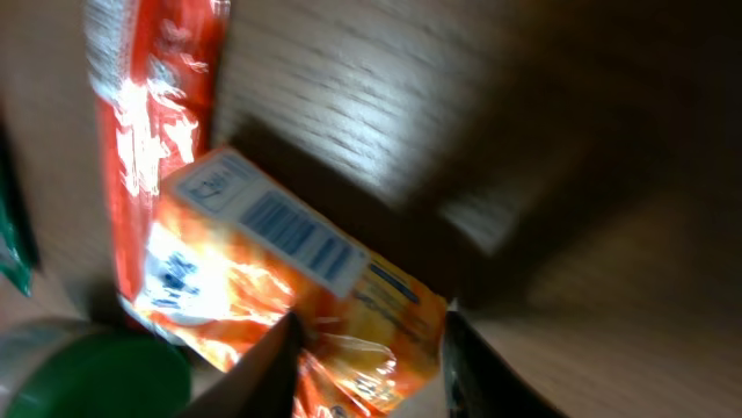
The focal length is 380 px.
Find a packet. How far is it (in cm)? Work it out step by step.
Position in the image: (253, 260)
Edge pixels: (156, 210), (412, 393)
Span in the image = √((412 - 156)² + (393 - 210)²) = 315 px
Real span ≈ 7.2 cm
Distance from the camera = focal length × real span / span in the image = 380 × 7.2 / 315 = 8.7 cm
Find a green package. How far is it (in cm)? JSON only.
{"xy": [19, 259], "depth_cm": 18.3}
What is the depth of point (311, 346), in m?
0.09
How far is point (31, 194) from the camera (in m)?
0.16
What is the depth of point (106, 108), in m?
0.10
